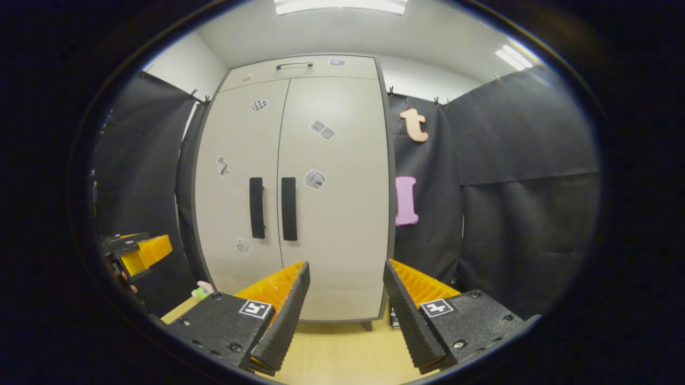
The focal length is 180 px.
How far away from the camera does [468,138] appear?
2.809 ft

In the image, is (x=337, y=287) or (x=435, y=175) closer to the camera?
(x=337, y=287)

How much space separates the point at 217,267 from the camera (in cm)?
34.6

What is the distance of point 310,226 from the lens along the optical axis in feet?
1.212

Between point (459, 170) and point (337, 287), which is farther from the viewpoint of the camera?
point (459, 170)

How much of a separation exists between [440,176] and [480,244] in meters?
0.589

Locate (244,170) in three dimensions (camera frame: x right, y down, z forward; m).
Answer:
(-0.232, -0.070, 0.350)

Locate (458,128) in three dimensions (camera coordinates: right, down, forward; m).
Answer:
(0.811, -0.551, 0.922)

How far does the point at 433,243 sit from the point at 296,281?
1.080 metres

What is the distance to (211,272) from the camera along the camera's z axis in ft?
1.123

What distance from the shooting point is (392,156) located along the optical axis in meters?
0.372

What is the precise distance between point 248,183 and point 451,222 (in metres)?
1.144

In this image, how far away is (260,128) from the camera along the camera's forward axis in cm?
35.2

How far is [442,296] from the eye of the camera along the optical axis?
7.8 centimetres

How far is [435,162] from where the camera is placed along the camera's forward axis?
97.3 cm

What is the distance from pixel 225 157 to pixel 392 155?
1.325 feet

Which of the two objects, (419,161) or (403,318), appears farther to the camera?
(419,161)

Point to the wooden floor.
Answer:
(332, 358)
